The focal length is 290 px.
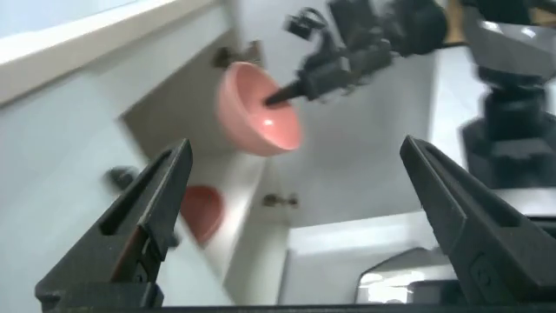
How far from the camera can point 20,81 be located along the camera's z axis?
0.528 ft

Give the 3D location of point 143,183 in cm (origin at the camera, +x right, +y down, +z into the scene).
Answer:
(-4.5, 0.7, 9.7)

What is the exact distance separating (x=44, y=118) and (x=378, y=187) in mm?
732

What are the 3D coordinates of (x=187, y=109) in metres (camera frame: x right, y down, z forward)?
(-0.209, -0.125, 0.673)

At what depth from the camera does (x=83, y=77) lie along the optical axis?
21.0 centimetres

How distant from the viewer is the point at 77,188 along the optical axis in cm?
20.2

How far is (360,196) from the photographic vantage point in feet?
2.582

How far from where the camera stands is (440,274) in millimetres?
678

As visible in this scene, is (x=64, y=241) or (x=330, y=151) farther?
(x=330, y=151)

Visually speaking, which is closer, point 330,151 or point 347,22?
point 347,22

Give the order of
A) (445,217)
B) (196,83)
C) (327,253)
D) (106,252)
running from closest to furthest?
(106,252)
(445,217)
(196,83)
(327,253)

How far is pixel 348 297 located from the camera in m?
0.785

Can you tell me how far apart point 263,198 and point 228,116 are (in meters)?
0.454

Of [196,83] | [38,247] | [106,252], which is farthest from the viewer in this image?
[196,83]

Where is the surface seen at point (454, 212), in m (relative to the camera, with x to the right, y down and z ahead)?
(0.055, 0.016, 0.086)

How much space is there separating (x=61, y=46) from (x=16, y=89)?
0.148 ft

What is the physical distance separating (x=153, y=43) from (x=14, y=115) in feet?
0.569

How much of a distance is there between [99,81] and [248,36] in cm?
38.3

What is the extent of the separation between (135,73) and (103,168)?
4.24 inches

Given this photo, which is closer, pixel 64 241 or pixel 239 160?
pixel 64 241

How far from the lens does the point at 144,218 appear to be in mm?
83

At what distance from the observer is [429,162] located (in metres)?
0.103

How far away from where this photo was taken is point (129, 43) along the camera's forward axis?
0.850 ft
